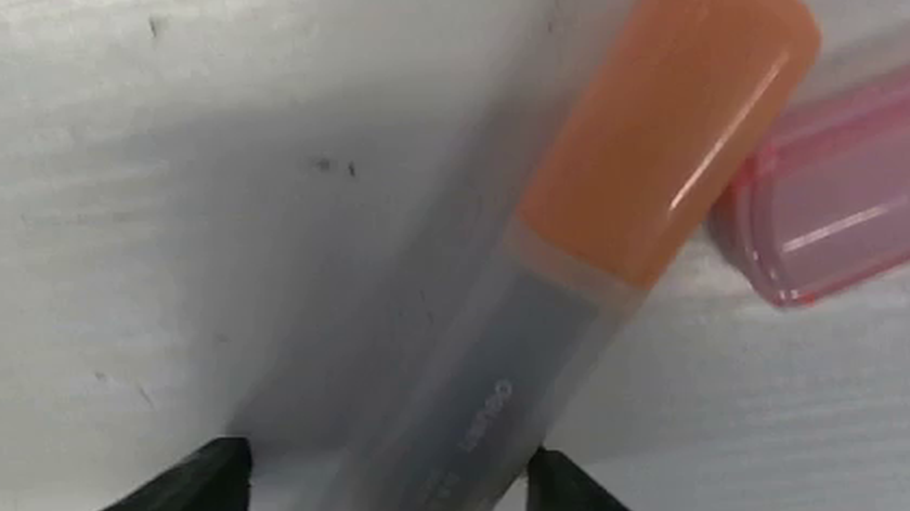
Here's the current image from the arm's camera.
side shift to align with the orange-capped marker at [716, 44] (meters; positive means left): -0.043
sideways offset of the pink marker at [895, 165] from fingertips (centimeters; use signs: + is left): -7.3
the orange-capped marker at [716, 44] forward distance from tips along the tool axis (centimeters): 1.6
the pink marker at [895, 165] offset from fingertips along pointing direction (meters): 0.015
